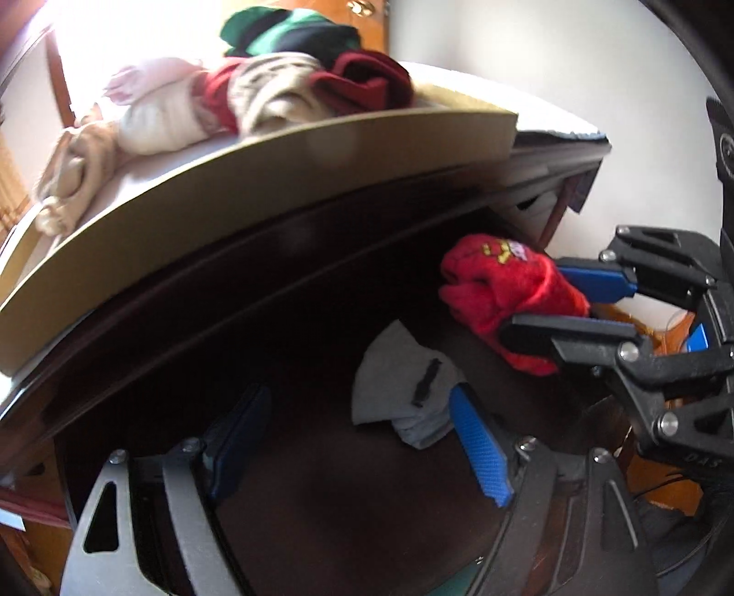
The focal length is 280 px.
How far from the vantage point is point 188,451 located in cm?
6.8

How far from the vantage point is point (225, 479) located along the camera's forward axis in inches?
2.59

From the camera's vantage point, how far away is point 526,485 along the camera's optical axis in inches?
2.14

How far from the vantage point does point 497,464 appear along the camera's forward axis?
0.07m

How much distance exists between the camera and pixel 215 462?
0.07 m

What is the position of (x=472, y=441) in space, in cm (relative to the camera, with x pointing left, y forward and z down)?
(-4.1, 9.0, 4.7)

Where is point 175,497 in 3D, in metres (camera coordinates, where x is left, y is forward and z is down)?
(0.047, 0.049, 0.047)

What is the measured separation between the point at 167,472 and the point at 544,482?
0.10 m

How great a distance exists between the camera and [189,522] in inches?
1.67

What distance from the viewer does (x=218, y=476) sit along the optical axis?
0.208 ft

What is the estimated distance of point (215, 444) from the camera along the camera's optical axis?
7.4 centimetres

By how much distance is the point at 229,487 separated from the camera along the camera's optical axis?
0.220 ft

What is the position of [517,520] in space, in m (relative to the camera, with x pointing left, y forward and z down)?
(-0.036, 0.044, 0.048)
